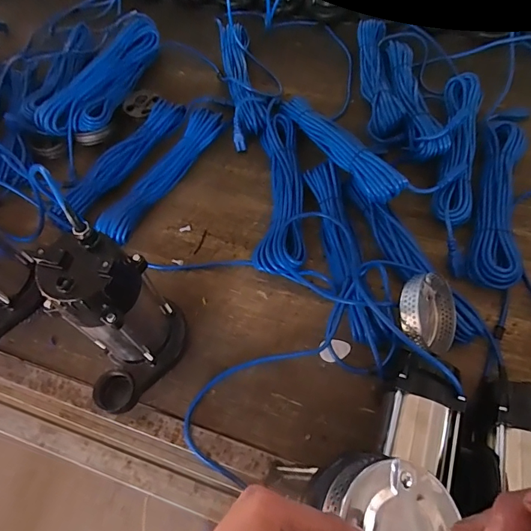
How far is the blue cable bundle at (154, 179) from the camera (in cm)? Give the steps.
Edge pixels: (214, 112), (107, 235)
Real span: about 31.2 cm
Span in pixels = sqrt((214 - 107)^2 + (235 - 112)^2) = 163 px
Focal length: about 410 px
Distance from the camera = focal length * real span / span in pixels = 410 * 31.2 / 163 = 78.5 cm
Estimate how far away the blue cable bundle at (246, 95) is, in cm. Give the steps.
Edge pixels: (220, 21), (239, 152)
Real span: about 29.4 cm
Span in pixels = sqrt((239 - 220)^2 + (152 - 21)^2) = 132 px
Distance from the camera = focal length * real span / span in pixels = 410 * 29.4 / 132 = 91.3 cm
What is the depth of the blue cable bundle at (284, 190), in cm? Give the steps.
Edge pixels: (285, 115), (275, 274)
Real span: about 29.3 cm
Span in pixels = sqrt((285 - 275)^2 + (274 - 115)^2) = 159 px
Distance from the camera = focal length * real span / span in pixels = 410 * 29.3 / 159 = 75.6 cm
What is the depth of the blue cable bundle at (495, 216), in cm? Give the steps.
Edge pixels: (497, 120), (493, 289)
Real span: about 29.4 cm
Span in pixels = sqrt((497 - 493)^2 + (289 - 120)^2) = 169 px
Distance from the camera = focal length * real span / span in pixels = 410 * 29.4 / 169 = 71.3 cm
